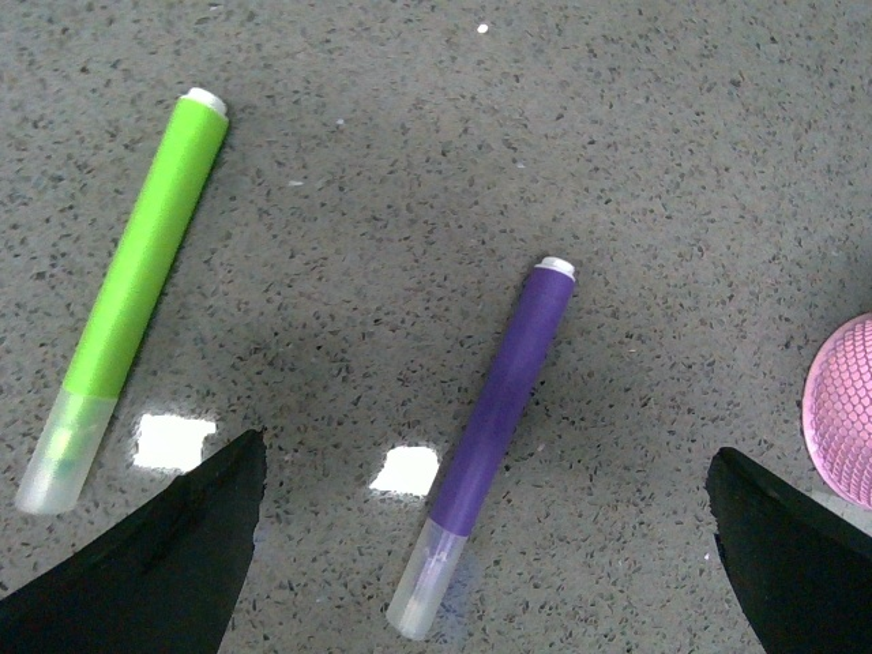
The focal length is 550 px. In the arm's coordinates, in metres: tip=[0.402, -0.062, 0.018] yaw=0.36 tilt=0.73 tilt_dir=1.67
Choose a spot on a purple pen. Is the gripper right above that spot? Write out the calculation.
Purple pen: pixel (487, 436)
Going straight down, the gripper lands at: (402, 439)
Gap right in the picture ≈ 0.026 m
Gap up in the picture ≈ 0.002 m
Picture right, in the arm's axes = (cos(yaw), sin(yaw)) = (cos(0.36), sin(0.36)) = (0.936, 0.352)
Picture up, in the arm's axes = (-sin(yaw), cos(yaw)) = (-0.352, 0.936)
Move = gap right × picture right + gap up × picture up = 0.026 × (0.936, 0.352) + 0.002 × (-0.352, 0.936) = (0.024, 0.011) m
Goal = tip + move = (0.402, -0.062) + (0.024, 0.011) = (0.426, -0.051) m
Distance to move = √(0.024² + 0.011²) = 0.026 m
Lined up (within 0.02 m)? 0.026 ≥ 0.02, so no
